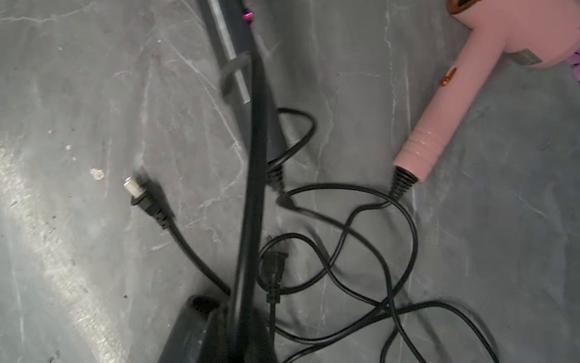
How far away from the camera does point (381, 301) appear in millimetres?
416

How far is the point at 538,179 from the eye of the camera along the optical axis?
1.529ft

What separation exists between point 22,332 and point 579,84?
2.153 feet

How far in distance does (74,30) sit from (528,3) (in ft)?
1.426

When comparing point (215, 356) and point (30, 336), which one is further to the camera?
point (30, 336)

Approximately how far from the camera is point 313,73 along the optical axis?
375 mm

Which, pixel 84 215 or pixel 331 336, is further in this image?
pixel 331 336

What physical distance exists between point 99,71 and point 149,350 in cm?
26.0

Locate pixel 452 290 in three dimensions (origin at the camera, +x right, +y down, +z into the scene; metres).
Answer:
(0.170, 0.106, 0.441)

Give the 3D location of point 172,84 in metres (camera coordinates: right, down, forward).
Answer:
(-0.118, -0.092, 0.331)

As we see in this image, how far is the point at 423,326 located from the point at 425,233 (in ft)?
0.303

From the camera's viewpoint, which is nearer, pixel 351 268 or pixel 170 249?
pixel 170 249

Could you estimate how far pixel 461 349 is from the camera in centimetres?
44.8

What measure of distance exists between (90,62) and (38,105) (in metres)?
0.063

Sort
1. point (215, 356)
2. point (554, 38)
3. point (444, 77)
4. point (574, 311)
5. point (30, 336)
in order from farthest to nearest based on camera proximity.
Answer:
1. point (574, 311)
2. point (444, 77)
3. point (554, 38)
4. point (30, 336)
5. point (215, 356)

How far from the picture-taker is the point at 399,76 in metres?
0.406

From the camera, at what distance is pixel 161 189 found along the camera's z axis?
0.336 meters

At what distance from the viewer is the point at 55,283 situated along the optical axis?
31.2cm

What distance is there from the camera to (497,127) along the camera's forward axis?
44.6 centimetres

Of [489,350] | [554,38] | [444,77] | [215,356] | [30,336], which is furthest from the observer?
[489,350]

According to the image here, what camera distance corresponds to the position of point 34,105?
0.291m

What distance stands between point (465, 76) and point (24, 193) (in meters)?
0.447

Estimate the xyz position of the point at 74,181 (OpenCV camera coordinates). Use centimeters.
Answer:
(-20.8, 0.1, 30.9)
